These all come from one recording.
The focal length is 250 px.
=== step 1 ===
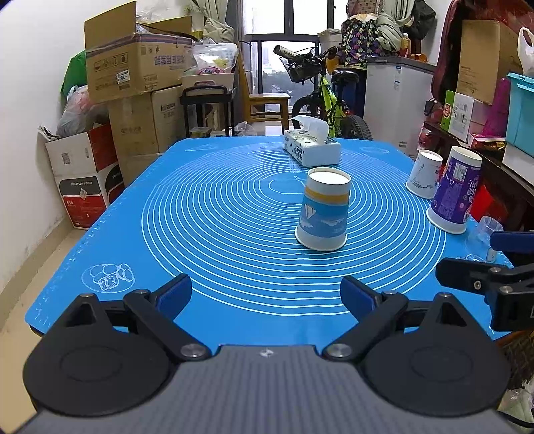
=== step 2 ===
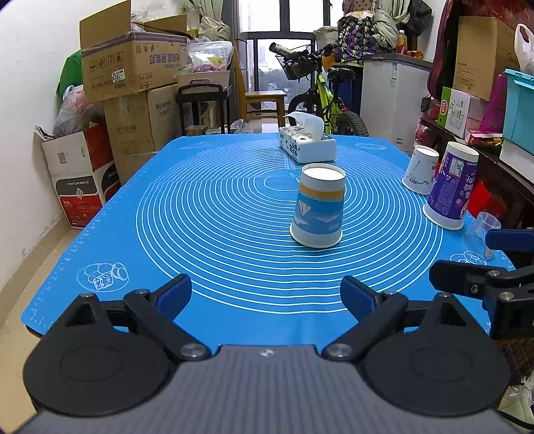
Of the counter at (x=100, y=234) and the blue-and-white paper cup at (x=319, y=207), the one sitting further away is the counter.
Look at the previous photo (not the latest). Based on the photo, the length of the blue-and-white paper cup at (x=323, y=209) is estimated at 9.9 cm.
